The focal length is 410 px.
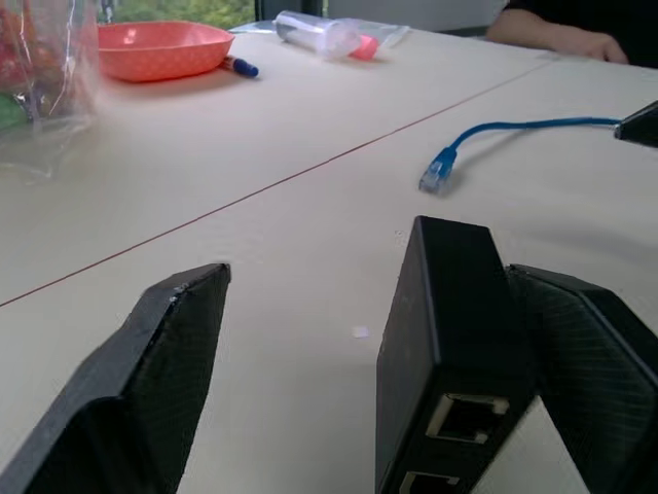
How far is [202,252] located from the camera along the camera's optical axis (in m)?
0.203

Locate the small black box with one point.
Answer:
(452, 351)

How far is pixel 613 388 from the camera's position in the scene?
0.062 meters

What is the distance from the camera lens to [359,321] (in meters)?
0.164

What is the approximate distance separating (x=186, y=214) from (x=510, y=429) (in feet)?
0.650

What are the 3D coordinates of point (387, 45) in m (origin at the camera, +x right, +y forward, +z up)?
(0.086, 0.597, 0.301)

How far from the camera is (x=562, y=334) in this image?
0.250 feet

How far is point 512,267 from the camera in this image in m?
0.100

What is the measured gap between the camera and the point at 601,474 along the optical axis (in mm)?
65

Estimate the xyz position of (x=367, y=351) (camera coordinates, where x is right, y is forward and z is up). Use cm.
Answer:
(1.4, 15.2, -3.8)

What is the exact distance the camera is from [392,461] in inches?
3.69

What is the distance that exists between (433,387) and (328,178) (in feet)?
0.679

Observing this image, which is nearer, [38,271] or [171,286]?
[171,286]

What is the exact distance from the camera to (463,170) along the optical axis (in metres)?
0.283

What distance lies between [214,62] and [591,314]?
0.468 metres

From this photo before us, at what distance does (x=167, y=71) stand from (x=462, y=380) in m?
0.443

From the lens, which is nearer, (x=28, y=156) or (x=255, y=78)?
(x=28, y=156)

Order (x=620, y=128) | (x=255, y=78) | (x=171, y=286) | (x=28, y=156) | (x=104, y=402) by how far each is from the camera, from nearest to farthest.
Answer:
1. (x=104, y=402)
2. (x=171, y=286)
3. (x=620, y=128)
4. (x=28, y=156)
5. (x=255, y=78)
